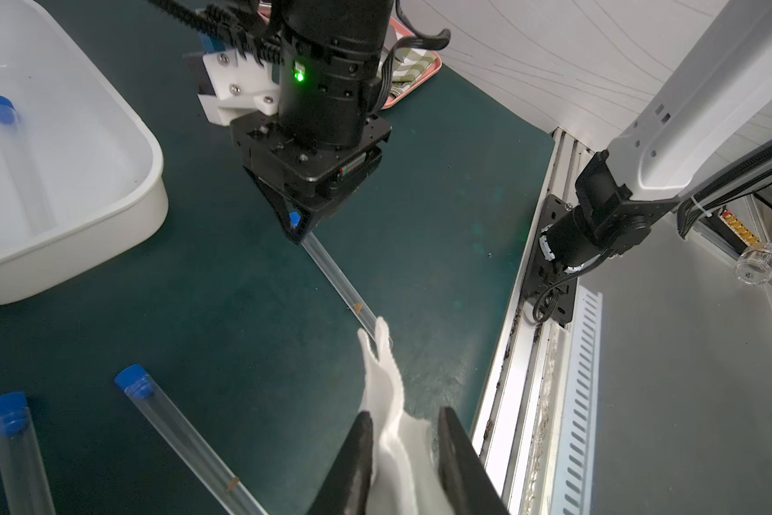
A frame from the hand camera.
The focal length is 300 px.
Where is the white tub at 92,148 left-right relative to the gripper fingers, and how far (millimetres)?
left 289 millimetres

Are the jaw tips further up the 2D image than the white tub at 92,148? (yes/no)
no

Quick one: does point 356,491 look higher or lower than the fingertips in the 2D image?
lower

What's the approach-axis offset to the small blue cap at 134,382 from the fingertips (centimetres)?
approximately 8.9 centimetres

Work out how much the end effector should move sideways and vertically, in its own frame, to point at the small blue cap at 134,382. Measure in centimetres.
left 18.9 centimetres, down 7.8 centimetres

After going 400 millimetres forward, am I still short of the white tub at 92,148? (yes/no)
no

